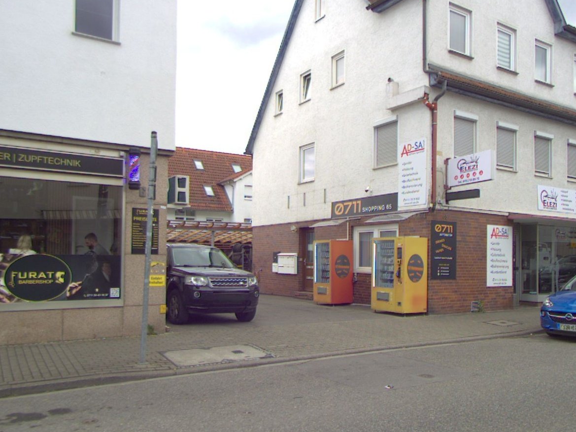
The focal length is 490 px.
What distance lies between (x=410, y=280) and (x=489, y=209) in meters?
3.64

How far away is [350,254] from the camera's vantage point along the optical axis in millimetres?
15376

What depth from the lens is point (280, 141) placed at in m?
19.0

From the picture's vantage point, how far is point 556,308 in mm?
10026

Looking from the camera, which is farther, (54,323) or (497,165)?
(497,165)

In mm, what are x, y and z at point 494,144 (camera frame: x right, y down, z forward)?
(6110, -2010, 14738)

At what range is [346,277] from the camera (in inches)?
594

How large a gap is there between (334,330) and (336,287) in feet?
17.7

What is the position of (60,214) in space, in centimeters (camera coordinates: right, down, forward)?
(-464, -4, 977)

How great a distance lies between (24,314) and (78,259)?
3.84 ft

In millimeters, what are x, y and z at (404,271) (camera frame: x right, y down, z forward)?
(2947, 1371, 12350)

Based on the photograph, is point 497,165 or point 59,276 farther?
point 497,165

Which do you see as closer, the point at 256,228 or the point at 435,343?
the point at 435,343

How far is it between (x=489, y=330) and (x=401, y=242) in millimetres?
2967

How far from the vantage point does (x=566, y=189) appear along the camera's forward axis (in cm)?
1657

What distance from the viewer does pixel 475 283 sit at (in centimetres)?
1385

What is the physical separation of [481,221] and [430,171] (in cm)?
250

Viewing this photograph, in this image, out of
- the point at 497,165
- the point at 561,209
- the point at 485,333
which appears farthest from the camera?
the point at 561,209

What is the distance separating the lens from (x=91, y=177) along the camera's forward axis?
27.2 ft

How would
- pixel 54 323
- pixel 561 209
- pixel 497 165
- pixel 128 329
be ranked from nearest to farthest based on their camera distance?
pixel 54 323 < pixel 128 329 < pixel 497 165 < pixel 561 209

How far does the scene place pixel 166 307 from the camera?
33.2 feet

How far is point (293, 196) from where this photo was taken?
1805cm

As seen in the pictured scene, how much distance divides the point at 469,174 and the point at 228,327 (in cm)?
718
